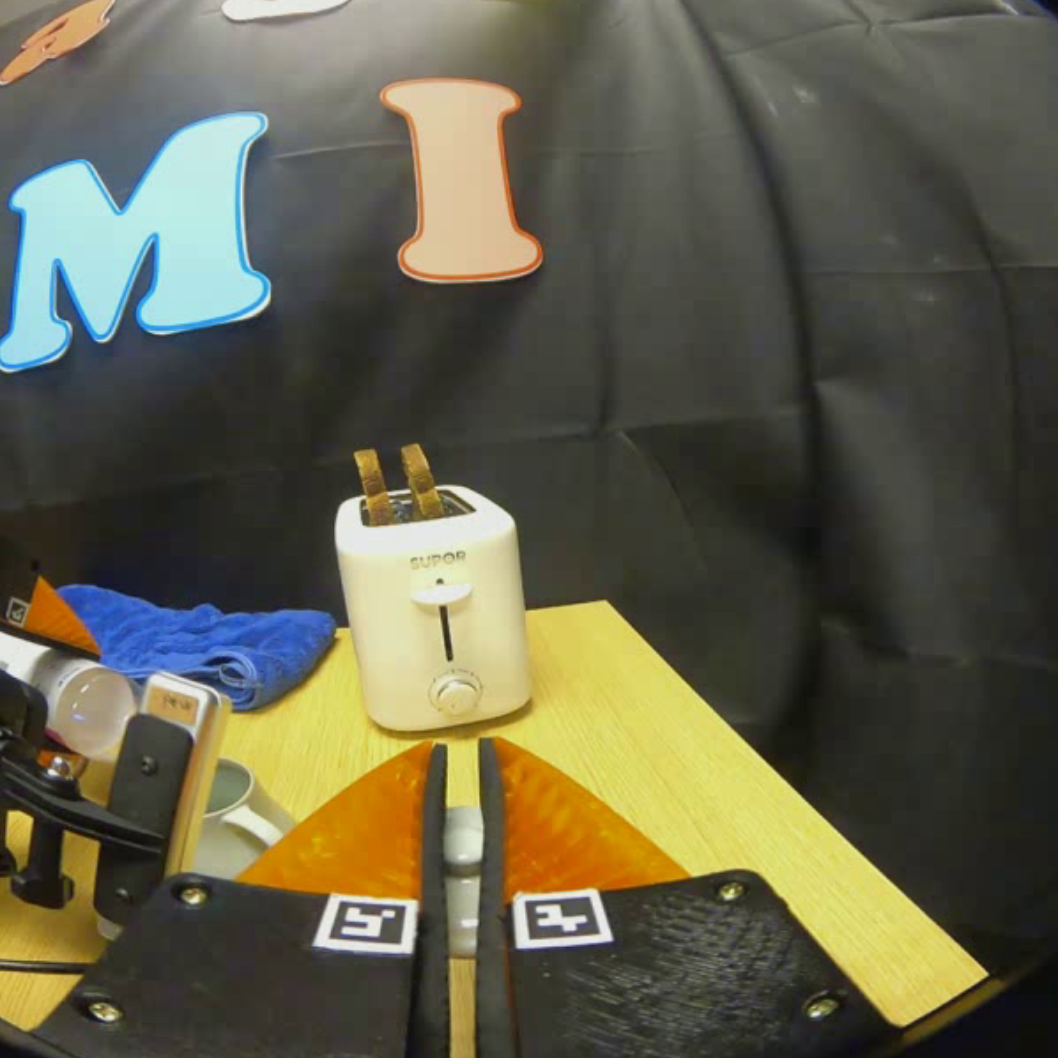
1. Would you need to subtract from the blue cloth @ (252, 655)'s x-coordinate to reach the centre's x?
No
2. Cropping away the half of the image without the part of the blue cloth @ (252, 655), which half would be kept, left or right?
Left
